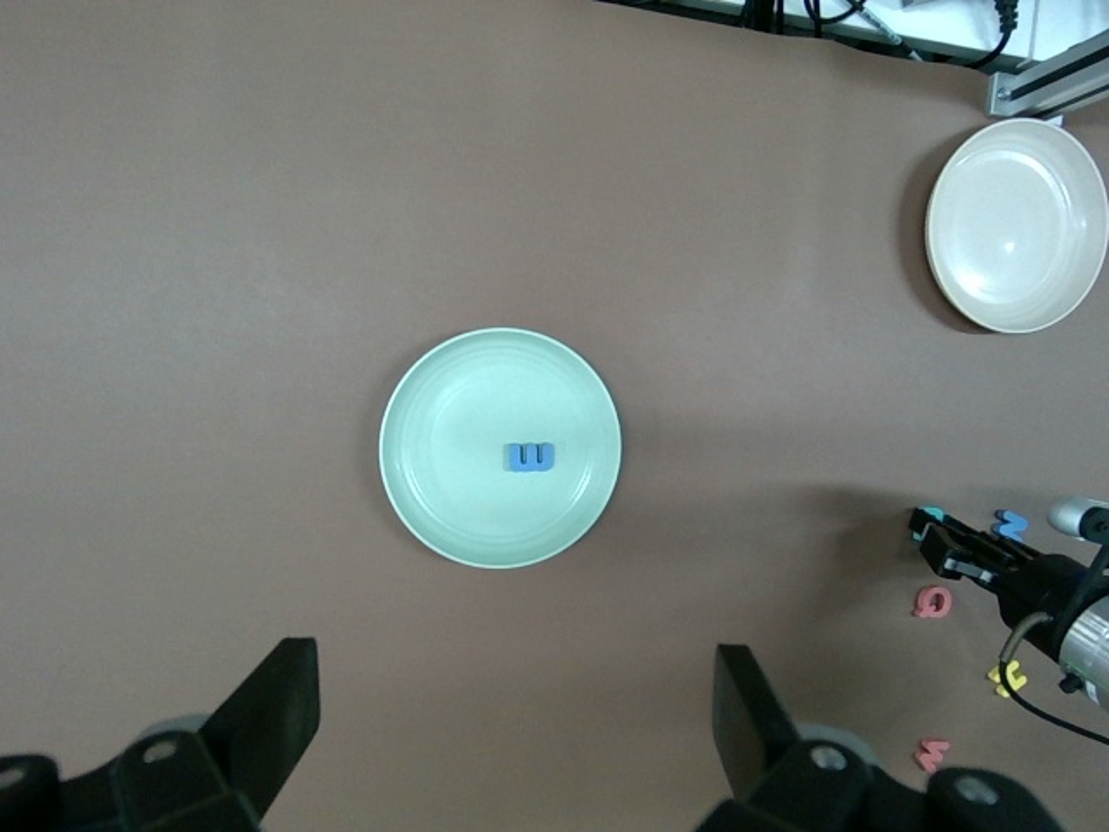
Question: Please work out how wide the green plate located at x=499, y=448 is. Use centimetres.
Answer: It measures about 20.0 centimetres.

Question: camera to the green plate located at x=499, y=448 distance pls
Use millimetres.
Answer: The camera is 571 millimetres from the green plate located at x=499, y=448.

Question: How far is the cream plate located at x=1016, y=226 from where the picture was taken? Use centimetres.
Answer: It's 64.8 centimetres away.

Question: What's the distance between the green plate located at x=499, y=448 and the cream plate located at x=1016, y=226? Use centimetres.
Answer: approx 54.4 centimetres

